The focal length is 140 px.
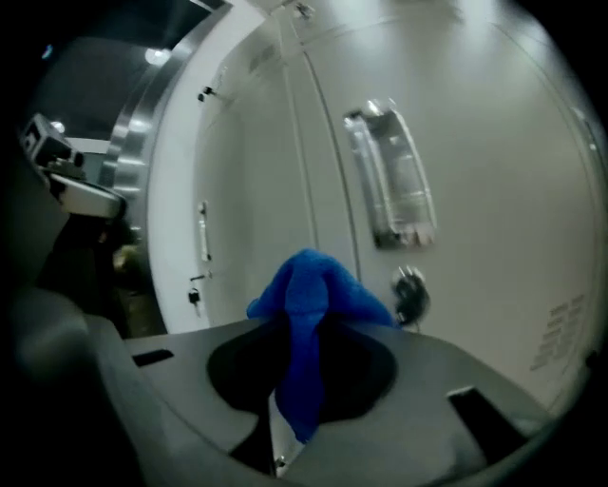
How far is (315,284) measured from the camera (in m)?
0.087

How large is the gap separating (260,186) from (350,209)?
98mm

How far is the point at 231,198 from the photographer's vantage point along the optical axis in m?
0.175

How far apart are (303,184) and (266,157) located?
0.200ft

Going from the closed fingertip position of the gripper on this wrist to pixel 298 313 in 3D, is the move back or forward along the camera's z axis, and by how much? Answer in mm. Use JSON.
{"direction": "back", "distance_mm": 20}

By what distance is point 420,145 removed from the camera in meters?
0.067

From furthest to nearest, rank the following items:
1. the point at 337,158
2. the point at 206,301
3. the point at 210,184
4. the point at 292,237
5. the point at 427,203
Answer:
the point at 206,301
the point at 210,184
the point at 292,237
the point at 337,158
the point at 427,203

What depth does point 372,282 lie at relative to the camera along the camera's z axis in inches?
3.61

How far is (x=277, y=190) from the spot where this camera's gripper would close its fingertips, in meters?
0.106

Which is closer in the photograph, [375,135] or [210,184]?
[375,135]

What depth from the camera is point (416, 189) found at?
0.073 m

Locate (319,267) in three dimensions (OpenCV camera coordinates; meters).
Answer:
(0.009, 0.016, 0.087)

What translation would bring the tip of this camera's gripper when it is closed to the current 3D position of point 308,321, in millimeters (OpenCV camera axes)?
(9, -1, -21)

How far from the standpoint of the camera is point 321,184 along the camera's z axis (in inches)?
4.21

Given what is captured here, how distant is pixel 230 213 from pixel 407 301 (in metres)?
0.210

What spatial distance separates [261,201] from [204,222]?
0.163 m

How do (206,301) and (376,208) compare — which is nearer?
(376,208)

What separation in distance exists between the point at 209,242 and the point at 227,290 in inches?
3.59

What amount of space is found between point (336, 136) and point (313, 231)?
79 mm

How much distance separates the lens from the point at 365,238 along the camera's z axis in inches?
3.67

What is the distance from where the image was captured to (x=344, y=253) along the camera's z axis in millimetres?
102

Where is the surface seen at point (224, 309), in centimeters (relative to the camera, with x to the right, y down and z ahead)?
(-13.6, 11.5, 21.2)

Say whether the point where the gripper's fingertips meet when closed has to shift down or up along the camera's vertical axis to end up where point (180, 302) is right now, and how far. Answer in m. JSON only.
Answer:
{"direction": "down", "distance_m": 0.088}

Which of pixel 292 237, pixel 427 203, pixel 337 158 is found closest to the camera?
pixel 427 203

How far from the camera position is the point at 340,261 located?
0.104 m

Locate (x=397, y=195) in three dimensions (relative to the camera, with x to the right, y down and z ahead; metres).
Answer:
(0.059, -0.029, 0.080)

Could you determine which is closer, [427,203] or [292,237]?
[427,203]
